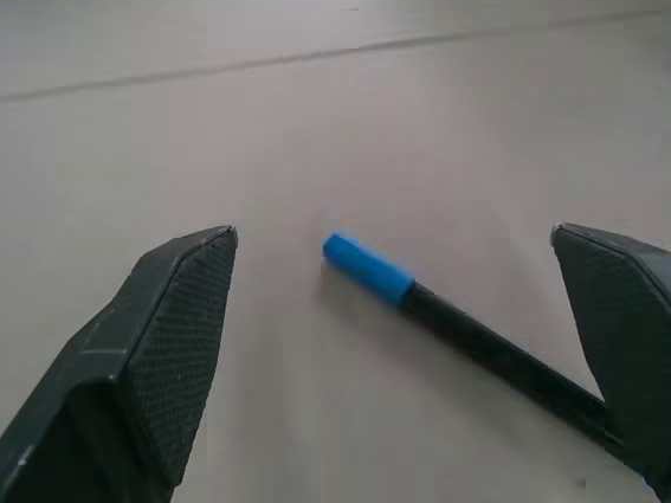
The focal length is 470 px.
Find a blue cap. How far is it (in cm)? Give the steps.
Pixel: (368, 268)
Edges: (324, 242), (406, 293)
Size in the image = sqrt((406 - 324)**2 + (293 - 242)**2) = 97 px
Actual size ~ 3.5 cm
Distance from the camera = focal length * actual size / size in the image = 470 * 3.5 / 97 = 17.0 cm
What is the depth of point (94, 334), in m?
0.061
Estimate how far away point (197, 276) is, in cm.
7.7
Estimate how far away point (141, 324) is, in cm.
6.1
